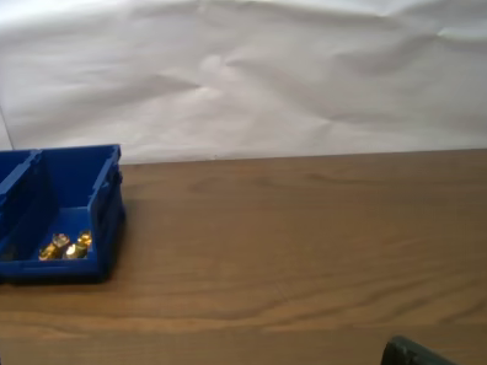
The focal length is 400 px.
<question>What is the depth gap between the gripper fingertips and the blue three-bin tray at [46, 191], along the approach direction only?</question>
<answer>Around 350 mm.</answer>
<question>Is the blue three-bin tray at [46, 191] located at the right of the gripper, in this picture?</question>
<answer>No.</answer>
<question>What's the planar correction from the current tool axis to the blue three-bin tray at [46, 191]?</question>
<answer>Left 179 mm, then down 127 mm.</answer>
